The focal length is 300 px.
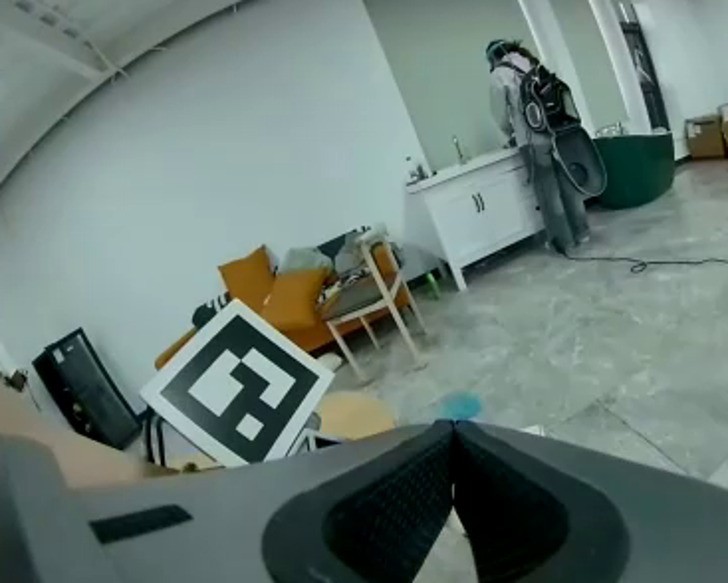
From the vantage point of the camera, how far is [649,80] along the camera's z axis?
2.074 meters

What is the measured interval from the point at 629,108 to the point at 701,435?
365.0cm

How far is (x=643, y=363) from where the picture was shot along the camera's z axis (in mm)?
685

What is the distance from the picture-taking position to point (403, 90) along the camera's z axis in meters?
2.105

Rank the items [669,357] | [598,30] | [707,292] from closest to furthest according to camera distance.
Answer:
[669,357]
[707,292]
[598,30]

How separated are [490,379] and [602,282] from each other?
815 millimetres

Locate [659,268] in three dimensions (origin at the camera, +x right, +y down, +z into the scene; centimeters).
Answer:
(142.8, -10.2, 99.6)

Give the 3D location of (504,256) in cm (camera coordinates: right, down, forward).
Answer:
(110.7, -27.7, 217.3)

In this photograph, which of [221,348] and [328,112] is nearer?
[221,348]

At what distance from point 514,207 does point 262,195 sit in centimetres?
186.0

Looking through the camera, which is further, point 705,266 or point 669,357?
point 705,266

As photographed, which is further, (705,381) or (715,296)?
(715,296)

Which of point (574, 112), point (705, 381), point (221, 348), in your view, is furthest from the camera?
point (574, 112)

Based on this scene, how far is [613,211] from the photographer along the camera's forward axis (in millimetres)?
1887

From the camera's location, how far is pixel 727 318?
1.804 feet

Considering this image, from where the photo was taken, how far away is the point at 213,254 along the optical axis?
2346 millimetres

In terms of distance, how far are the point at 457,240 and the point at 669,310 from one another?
1339mm

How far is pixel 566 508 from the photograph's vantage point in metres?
0.053

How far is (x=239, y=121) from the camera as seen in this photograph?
2106 mm

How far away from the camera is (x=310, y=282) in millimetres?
1903

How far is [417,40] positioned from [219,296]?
262.3 centimetres

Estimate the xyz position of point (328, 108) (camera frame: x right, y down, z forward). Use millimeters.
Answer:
(-331, -1366, 2093)

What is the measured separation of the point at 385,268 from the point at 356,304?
0.433 meters
